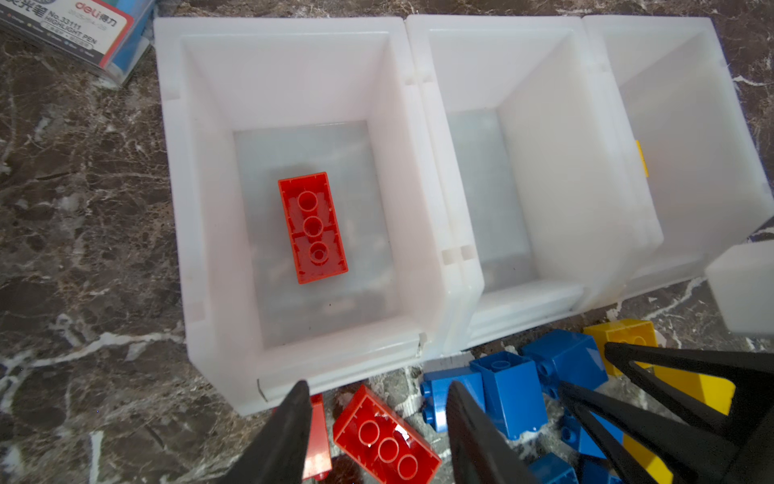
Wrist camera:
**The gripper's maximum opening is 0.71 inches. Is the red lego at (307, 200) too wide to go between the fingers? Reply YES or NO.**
YES

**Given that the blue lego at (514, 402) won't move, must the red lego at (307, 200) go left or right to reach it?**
right

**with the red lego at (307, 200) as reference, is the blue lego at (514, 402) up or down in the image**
down

